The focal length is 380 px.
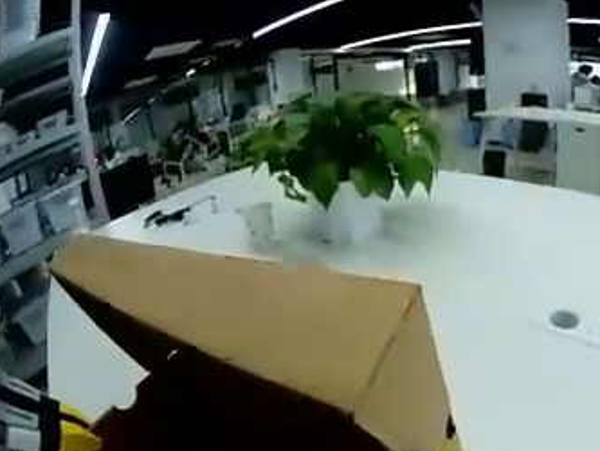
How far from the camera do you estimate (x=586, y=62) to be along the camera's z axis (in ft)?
14.218

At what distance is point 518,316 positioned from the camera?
41.2 cm

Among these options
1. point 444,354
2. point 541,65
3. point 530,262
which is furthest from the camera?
point 541,65

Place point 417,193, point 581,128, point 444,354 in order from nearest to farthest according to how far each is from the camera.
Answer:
1. point 444,354
2. point 417,193
3. point 581,128

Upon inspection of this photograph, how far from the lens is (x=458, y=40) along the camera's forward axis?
16.804 ft

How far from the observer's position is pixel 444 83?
5375 millimetres

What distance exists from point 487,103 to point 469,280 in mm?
5196

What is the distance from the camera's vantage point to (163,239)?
1.067 metres

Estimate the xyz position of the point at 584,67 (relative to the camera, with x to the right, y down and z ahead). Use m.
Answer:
(4.079, -2.664, 4.316)

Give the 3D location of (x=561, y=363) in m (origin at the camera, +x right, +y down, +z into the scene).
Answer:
(0.272, 0.146, 0.316)

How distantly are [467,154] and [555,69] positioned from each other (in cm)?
192.5

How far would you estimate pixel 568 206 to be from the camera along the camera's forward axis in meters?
0.724

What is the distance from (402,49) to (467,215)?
561.1 cm

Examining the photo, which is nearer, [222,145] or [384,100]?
[384,100]

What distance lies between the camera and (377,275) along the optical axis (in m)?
0.600

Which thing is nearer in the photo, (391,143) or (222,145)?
(391,143)

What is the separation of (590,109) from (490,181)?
4.481 m

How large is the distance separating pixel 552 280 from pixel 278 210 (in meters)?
0.748

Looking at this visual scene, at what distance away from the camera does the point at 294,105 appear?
65.9 centimetres

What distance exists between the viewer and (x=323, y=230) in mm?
768

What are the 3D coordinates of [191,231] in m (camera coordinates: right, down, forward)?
(-0.310, 0.011, 1.058)

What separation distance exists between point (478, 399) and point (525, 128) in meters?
4.417
